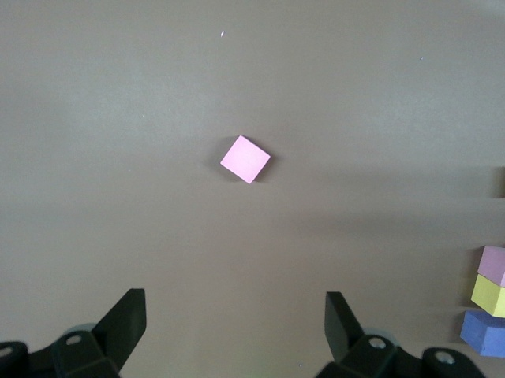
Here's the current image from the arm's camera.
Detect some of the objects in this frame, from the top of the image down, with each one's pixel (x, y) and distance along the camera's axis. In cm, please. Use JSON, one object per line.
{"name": "pink cube", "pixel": [244, 158], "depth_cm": 52.4}
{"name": "yellow cube", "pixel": [490, 296], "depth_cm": 58.9}
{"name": "blue cube", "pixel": [484, 332], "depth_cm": 59.3}

